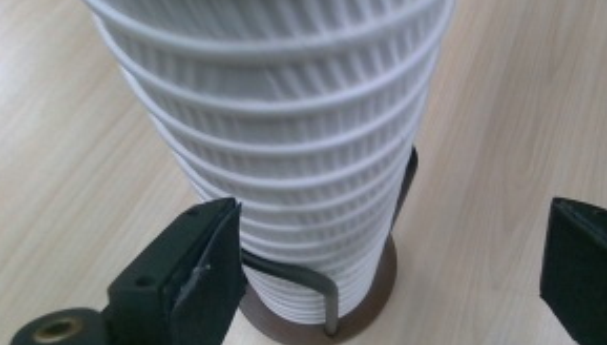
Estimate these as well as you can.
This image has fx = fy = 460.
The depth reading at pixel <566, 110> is 14.1 inches.
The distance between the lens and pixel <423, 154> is 13.4 inches.
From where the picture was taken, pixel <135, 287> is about 2.7 inches away.
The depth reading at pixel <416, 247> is 12.0 inches.
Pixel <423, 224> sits 12.3 inches from the camera.
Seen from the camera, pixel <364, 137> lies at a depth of 4.1 inches.
